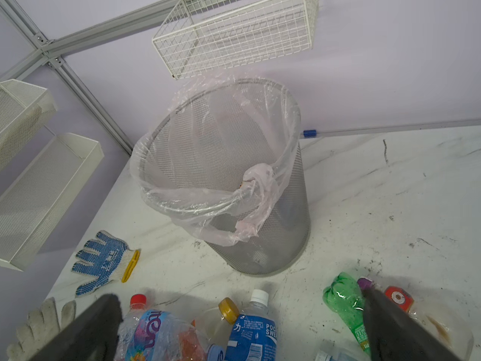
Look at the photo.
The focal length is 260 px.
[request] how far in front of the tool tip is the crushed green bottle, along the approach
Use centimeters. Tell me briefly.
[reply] About 19.0 centimeters, forward only.
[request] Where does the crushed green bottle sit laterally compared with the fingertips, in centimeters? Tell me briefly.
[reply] Something like 16.3 centimeters right.
